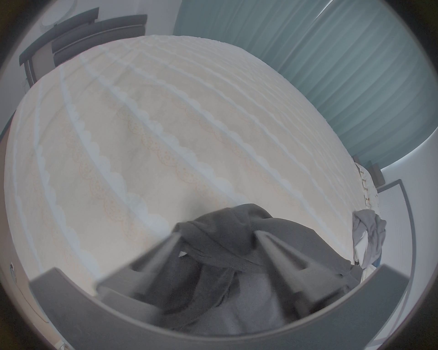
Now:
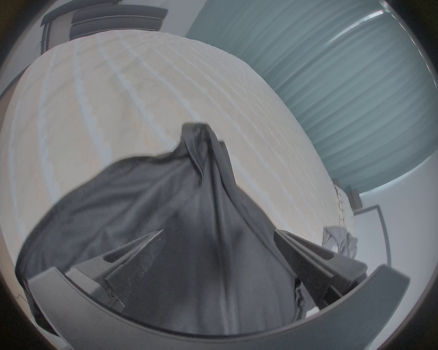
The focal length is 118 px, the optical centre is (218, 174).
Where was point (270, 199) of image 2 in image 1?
[303, 196]
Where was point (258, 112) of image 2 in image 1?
[271, 99]
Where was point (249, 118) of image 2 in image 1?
[264, 107]
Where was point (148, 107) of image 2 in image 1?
[154, 118]
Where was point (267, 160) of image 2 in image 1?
[292, 151]
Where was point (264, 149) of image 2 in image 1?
[287, 140]
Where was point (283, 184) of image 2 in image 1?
[312, 176]
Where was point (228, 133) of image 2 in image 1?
[248, 129]
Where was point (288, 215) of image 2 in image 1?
[321, 209]
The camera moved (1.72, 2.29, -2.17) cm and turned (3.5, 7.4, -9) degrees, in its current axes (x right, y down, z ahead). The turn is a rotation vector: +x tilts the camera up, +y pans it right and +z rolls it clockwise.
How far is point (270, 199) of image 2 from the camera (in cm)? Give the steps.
In image 1: (303, 196)
Lens distortion: too large to triangulate
Depth by eye ~ 21.9 cm
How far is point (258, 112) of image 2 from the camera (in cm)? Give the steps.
In image 1: (271, 99)
Lens distortion: too large to triangulate
Depth by eye ~ 36.1 cm
